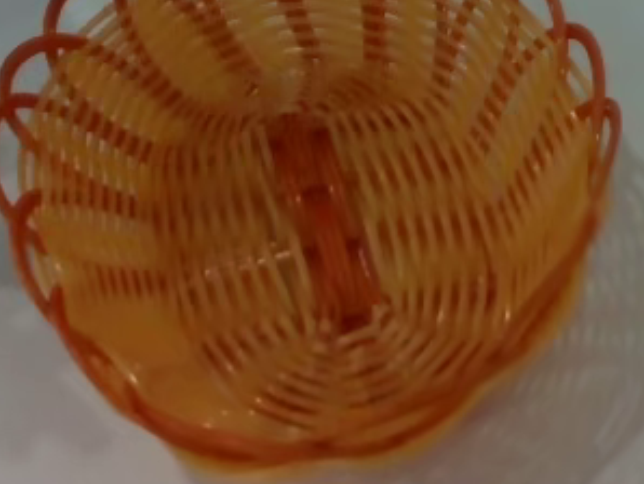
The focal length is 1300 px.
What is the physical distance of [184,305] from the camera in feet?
0.998

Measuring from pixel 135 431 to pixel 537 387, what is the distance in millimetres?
93

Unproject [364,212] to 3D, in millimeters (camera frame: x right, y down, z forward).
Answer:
(10, -7, 317)

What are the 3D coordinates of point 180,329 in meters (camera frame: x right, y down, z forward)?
(-0.031, 0.019, 0.298)

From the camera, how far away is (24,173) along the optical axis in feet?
1.013

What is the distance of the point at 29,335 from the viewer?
1.112 feet

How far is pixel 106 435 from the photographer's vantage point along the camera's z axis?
1.022 ft

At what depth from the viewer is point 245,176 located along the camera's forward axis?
33.1 centimetres

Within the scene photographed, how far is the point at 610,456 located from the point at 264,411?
2.95 inches

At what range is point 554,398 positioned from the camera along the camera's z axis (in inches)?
11.62

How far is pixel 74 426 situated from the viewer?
31.6 centimetres

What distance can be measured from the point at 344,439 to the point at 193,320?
6.0cm

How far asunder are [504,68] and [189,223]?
3.42 inches

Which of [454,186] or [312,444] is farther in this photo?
[454,186]

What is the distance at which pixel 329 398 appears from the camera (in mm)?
280

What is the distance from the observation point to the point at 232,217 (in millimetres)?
322

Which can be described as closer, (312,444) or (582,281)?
(312,444)

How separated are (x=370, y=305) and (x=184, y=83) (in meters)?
0.091

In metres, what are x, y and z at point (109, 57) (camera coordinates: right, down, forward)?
(-0.054, -0.047, 0.337)

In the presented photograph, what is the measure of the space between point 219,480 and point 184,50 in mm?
118
